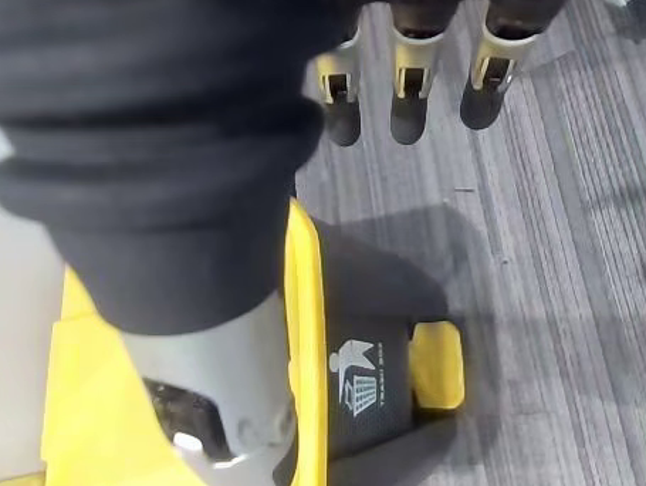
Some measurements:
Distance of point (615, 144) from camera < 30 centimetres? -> nope
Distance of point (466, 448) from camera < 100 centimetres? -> yep
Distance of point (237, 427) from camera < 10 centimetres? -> yep
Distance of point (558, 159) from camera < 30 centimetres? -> nope
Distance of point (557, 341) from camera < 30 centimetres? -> nope
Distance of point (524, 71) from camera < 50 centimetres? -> nope
